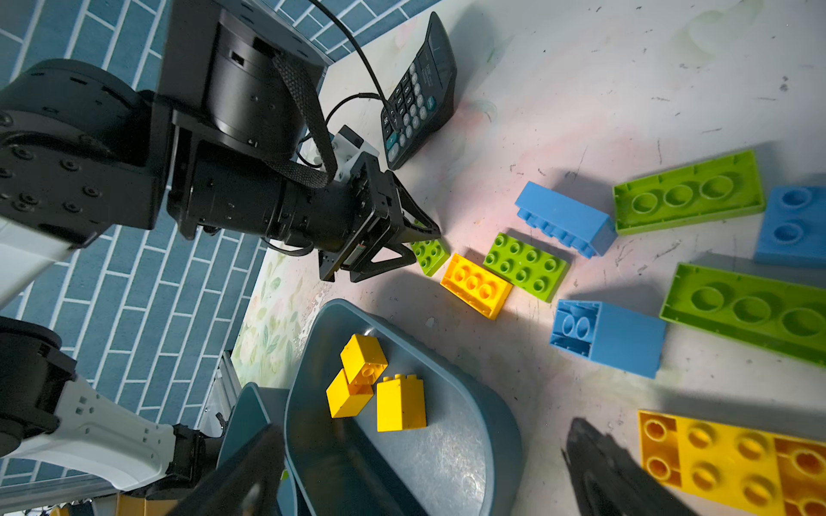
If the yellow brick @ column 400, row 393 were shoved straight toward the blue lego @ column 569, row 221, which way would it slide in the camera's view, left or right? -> Right
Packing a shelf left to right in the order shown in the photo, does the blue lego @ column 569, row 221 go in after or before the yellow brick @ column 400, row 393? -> After
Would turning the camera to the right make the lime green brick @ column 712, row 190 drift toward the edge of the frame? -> No
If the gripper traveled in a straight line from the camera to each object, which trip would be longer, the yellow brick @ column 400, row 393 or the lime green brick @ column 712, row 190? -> The yellow brick
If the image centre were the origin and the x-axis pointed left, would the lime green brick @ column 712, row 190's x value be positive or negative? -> Negative
